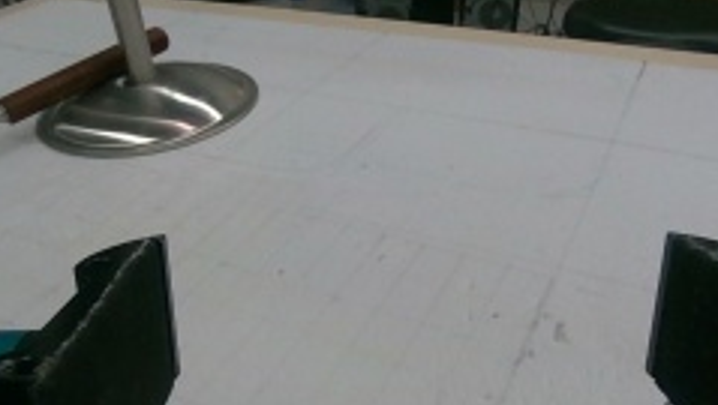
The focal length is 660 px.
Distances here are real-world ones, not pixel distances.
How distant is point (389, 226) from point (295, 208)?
50mm

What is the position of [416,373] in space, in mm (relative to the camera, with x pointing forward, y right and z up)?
(234, 21, -62)

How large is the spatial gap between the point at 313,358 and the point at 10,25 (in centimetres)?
55.6

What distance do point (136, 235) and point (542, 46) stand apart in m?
0.340

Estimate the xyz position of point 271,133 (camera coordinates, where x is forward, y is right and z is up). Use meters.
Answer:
(0.406, -0.054, 0.042)

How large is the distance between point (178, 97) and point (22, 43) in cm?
25.1

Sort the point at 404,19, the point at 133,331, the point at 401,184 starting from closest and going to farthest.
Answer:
1. the point at 133,331
2. the point at 401,184
3. the point at 404,19

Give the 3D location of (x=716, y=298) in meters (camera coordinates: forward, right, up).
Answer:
(0.089, 0.049, -0.013)

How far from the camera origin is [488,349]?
0.797 ft

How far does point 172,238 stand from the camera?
314 mm

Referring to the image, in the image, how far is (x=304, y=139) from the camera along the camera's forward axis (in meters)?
0.396

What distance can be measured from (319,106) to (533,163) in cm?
14.8

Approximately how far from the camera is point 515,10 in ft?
6.016

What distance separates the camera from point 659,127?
0.385m

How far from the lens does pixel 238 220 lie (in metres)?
0.324

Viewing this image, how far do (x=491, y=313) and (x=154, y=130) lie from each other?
0.245 meters

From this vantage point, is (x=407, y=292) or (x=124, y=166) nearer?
(x=407, y=292)

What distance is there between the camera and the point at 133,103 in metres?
0.424

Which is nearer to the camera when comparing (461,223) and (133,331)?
(133,331)

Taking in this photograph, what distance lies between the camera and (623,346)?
24.1cm

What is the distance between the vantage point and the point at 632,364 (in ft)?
0.766

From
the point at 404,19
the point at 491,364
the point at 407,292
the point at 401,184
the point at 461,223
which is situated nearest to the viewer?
the point at 491,364

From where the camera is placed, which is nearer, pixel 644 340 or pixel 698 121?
pixel 644 340
